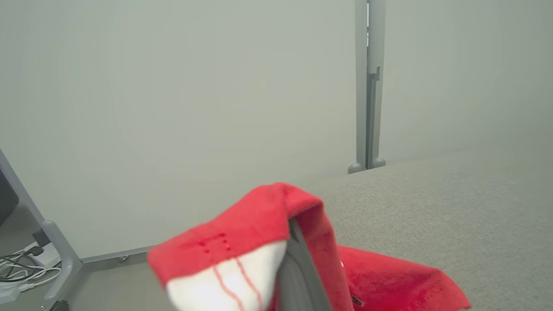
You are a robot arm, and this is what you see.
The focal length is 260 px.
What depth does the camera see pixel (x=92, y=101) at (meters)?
0.641
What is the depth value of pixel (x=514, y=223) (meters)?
0.306
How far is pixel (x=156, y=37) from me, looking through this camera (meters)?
0.613
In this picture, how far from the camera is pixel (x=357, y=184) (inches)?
18.5
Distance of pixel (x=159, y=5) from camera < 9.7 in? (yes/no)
No.
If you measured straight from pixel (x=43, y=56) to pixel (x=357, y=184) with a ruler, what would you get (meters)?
0.746
